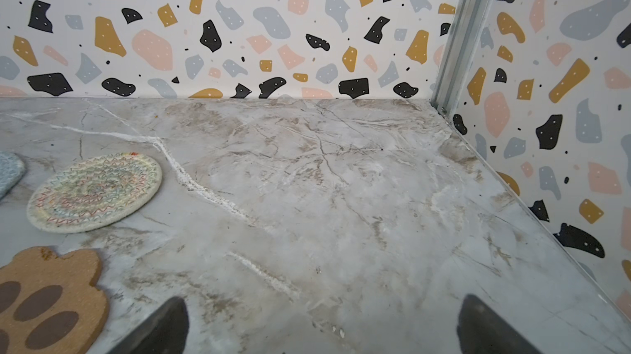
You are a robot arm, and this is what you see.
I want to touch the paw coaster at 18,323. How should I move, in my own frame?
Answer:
left 19.0 centimeters; down 8.2 centimeters; forward 5.1 centimeters
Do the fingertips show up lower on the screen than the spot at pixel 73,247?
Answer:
yes
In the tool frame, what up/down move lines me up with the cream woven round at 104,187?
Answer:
down 6.5 centimeters
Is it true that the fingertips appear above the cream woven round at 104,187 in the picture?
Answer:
no
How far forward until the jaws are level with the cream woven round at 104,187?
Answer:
17.0 centimeters
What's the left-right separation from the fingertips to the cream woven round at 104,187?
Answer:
left 21.2 centimeters
